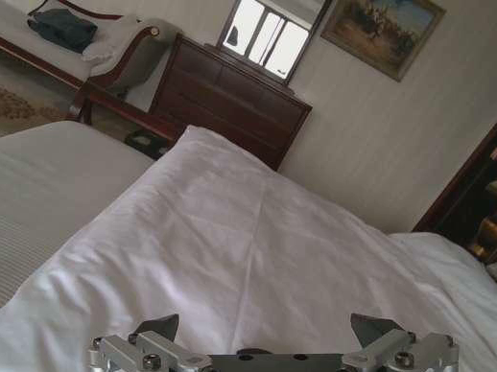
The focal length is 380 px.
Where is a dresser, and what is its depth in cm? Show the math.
Location: (208, 90)
Endpoints: (164, 71), (295, 136)
Span in pixels = √((295 - 164)² + (136 - 71)²) = 146 px
True span ≈ 113.5 cm
Distance from the camera = focal length × true span / span in pixels = 380 × 113.5 / 146 = 295.4 cm
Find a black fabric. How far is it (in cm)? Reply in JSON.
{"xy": [59, 26], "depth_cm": 272.0}
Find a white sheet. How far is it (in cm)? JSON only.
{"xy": [215, 240], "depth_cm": 85.5}
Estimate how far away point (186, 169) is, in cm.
117.3
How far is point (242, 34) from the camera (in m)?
3.146
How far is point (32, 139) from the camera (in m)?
1.223
